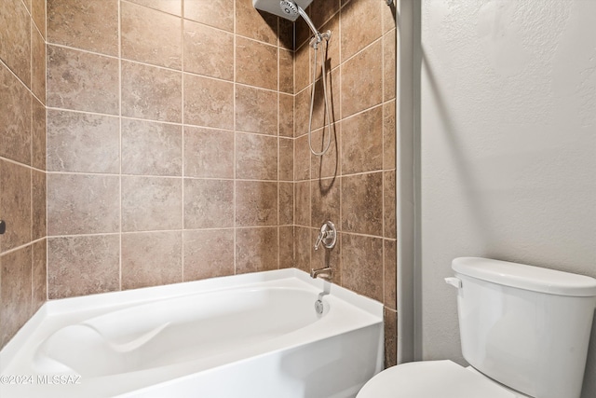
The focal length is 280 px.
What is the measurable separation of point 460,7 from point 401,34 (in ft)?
0.73

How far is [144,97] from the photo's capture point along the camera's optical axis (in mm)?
1509

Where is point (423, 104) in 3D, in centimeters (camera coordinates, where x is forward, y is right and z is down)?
(121, 53, -40)

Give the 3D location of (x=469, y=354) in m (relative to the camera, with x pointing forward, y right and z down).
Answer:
(0.91, 0.55, 0.50)

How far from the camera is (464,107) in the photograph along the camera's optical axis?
106cm

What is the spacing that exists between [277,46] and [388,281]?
5.30 ft

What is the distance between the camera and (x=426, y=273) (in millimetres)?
1201

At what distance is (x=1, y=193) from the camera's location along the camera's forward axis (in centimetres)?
91

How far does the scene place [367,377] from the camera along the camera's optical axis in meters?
1.22

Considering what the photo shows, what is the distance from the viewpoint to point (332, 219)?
1.58 m

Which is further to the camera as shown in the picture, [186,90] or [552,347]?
[186,90]

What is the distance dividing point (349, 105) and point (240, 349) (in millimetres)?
1207

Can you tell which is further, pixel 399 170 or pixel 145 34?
pixel 145 34

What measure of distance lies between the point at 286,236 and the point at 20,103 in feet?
4.67

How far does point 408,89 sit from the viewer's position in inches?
48.4

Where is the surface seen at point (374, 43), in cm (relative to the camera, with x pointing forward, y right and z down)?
(132, 36, -72)

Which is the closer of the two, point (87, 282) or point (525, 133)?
point (525, 133)

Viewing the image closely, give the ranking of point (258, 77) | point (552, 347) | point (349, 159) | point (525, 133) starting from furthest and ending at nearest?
point (258, 77) > point (349, 159) > point (525, 133) > point (552, 347)

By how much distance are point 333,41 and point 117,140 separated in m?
1.27

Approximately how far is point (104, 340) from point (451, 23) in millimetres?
1991

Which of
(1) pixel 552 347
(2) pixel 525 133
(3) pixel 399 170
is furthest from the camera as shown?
(3) pixel 399 170

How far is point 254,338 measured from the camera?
163cm

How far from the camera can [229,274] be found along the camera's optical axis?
1.74 meters
